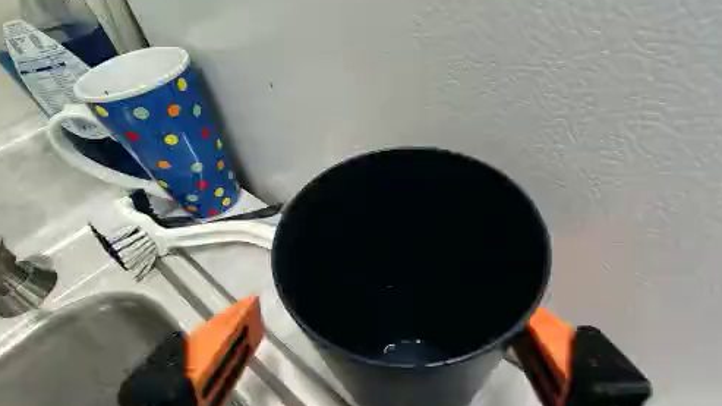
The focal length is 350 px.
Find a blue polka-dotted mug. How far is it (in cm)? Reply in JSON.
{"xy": [147, 96], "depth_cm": 25.7}
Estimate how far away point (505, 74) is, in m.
0.127
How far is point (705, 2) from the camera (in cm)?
8.3
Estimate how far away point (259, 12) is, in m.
0.200
